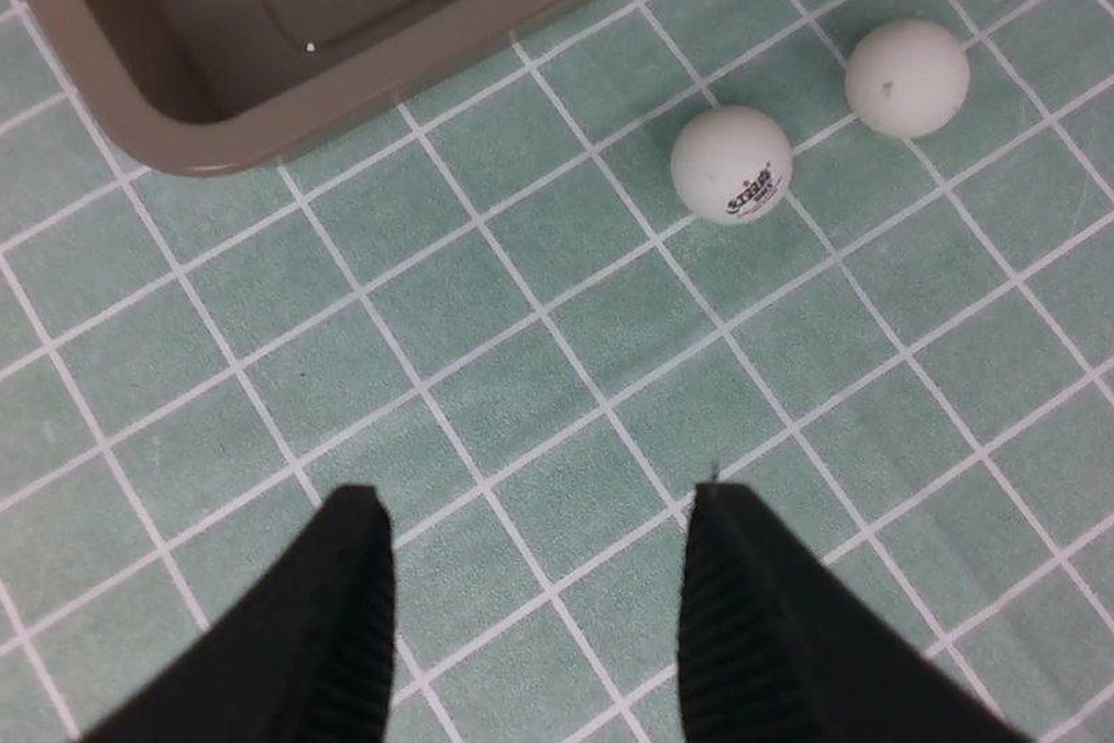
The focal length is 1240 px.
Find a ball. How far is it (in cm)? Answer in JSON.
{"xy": [733, 146], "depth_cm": 40.0}
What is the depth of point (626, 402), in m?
0.412
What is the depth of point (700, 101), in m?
0.446
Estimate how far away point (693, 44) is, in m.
0.453
